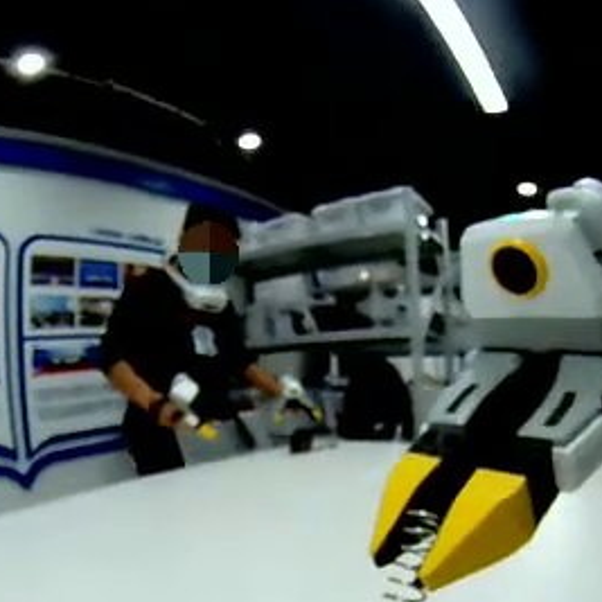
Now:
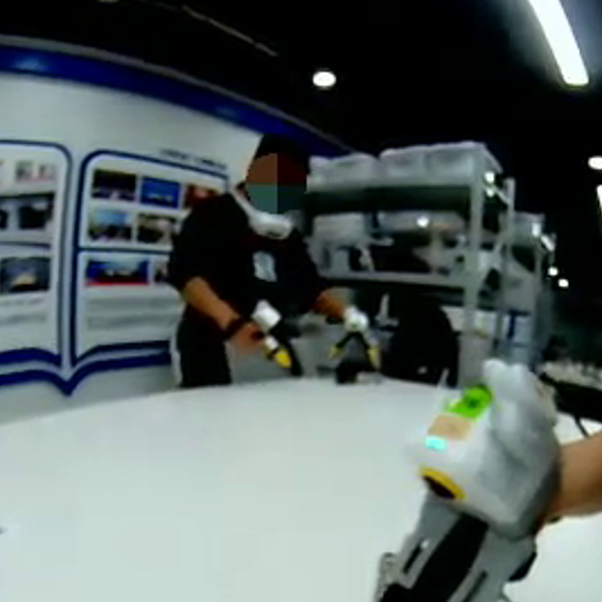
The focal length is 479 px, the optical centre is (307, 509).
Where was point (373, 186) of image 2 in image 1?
[307, 245]
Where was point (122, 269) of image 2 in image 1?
[68, 356]
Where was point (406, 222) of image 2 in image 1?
[347, 277]
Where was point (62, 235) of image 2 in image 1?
[5, 325]
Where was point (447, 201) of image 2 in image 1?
[384, 251]
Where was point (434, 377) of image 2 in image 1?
[389, 433]
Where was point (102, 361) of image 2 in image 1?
[58, 452]
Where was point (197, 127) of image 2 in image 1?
[128, 203]
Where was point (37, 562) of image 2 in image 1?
out of view
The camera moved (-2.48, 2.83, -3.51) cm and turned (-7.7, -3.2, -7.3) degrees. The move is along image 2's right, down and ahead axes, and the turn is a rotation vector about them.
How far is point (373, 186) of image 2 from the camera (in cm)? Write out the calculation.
Same point in image 1: (307, 245)
Lens distortion: too large to triangulate
Estimated depth ≈ 221.0 cm
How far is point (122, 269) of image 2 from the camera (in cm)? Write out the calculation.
Same point in image 1: (68, 356)
Lens distortion: too large to triangulate
Estimated depth ≈ 207.4 cm
